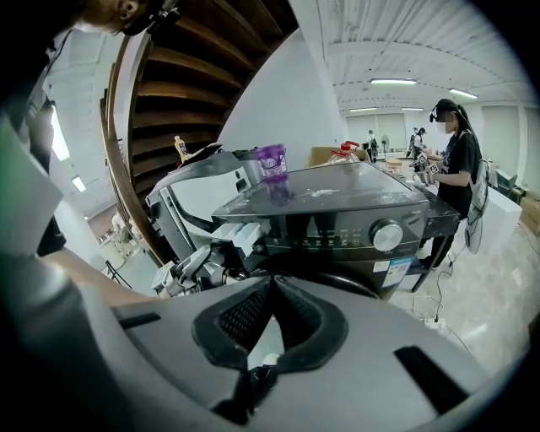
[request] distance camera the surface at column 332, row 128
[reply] 126.5 centimeters
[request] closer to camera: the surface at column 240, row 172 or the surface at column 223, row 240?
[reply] the surface at column 223, row 240
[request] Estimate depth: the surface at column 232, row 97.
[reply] 130.5 centimeters
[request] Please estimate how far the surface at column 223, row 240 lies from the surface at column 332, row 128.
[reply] 166.5 centimeters
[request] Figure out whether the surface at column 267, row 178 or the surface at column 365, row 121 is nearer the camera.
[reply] the surface at column 267, row 178
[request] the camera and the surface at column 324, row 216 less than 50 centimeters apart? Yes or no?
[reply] yes
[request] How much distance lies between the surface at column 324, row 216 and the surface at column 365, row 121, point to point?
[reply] 613.5 centimeters
